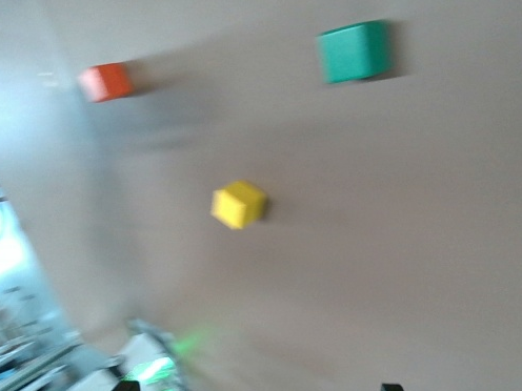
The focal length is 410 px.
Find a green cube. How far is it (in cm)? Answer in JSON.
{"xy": [354, 49], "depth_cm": 38.9}
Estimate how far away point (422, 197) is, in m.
0.470
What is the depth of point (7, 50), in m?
0.889
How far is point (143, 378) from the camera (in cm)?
104.2
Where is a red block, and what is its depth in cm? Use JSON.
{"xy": [105, 81], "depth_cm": 67.3}
